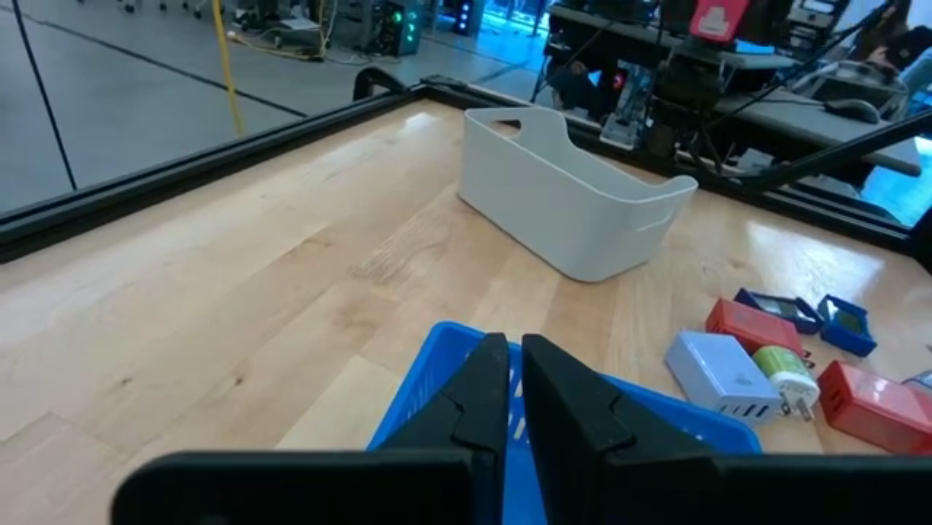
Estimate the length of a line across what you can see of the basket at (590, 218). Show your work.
Actual size: about 20.8 cm
Opposite edges: (463, 145), (660, 241)
Size in the image = sqrt((660 - 463)^2 + (241 - 145)^2) = 219 px
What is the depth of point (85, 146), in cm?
214.0
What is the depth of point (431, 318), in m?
0.325
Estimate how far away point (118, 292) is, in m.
0.283
